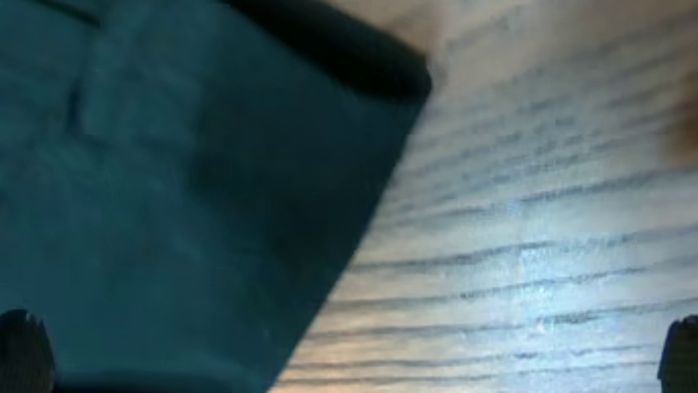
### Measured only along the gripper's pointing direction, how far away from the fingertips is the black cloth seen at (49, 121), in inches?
2.5 inches

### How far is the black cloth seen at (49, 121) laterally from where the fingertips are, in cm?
Left: 7.0 centimeters

